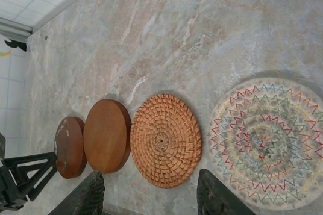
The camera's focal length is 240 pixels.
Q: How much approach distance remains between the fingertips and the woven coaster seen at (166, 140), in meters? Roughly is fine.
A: Still 0.15m.
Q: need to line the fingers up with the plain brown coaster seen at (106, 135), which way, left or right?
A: I'm going with left.
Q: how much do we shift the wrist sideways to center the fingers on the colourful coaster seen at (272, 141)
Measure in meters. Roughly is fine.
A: 0.10m to the right, more or less.
